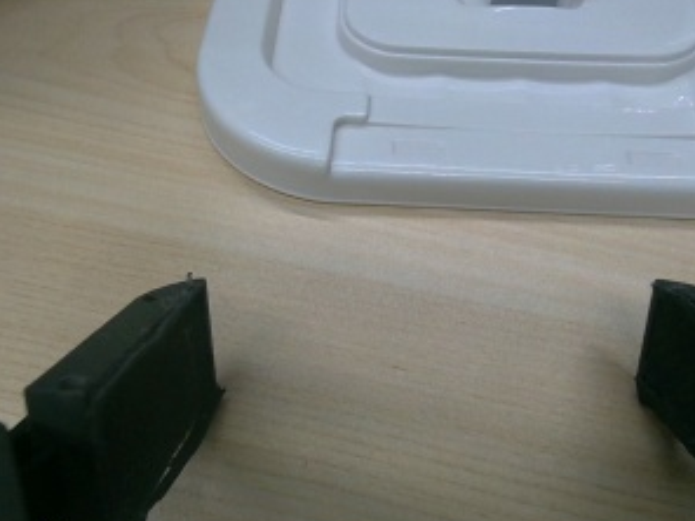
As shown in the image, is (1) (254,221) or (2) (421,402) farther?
(1) (254,221)

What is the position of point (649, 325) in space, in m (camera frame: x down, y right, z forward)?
(0.010, 0.049, 0.079)

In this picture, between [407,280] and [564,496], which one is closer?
[564,496]

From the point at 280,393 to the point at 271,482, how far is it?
1.6cm

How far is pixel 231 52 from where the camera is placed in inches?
5.16

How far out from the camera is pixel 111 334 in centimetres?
6.9

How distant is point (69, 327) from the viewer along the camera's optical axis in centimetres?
11.1

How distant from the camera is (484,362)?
101 mm

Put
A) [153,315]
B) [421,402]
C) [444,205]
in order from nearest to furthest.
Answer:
[153,315]
[421,402]
[444,205]

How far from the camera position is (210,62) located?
13.0cm

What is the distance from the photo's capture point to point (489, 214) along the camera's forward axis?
0.118 m

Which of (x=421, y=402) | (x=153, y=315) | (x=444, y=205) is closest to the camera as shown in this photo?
(x=153, y=315)

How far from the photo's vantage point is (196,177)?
0.423 feet

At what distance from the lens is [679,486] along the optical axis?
0.087m

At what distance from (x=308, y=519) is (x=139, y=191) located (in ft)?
0.280

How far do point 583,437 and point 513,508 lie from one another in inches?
0.75

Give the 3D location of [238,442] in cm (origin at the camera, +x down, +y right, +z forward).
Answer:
(3.4, -2.0, 9.6)

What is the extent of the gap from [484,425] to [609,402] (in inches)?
0.98

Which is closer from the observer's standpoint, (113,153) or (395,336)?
(395,336)

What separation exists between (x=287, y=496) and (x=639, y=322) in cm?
7.8

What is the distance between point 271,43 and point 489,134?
0.064m

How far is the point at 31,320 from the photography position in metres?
0.112

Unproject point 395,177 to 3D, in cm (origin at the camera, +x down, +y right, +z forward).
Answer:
(-1.8, 1.1, 11.3)
